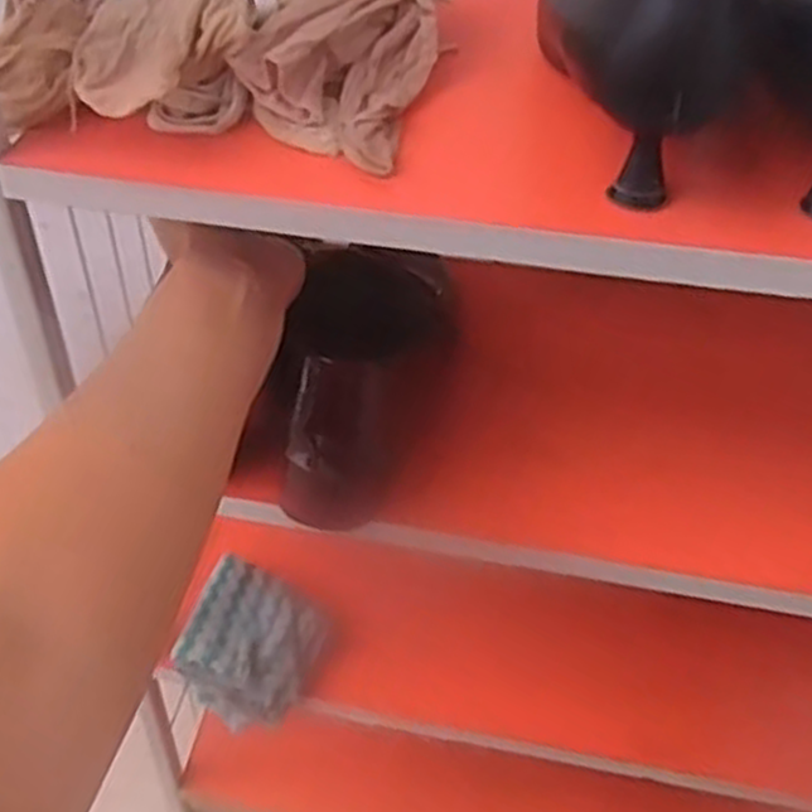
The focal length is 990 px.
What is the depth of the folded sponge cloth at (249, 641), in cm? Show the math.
Edges: (285, 580), (215, 714)
Actual span ≈ 10.1 cm
Span in the image = √((285 − 215)² + (714 − 580)²) = 151 px
Distance from the camera = focal length × actual span / span in the image = 990 × 10.1 / 151 = 66.2 cm
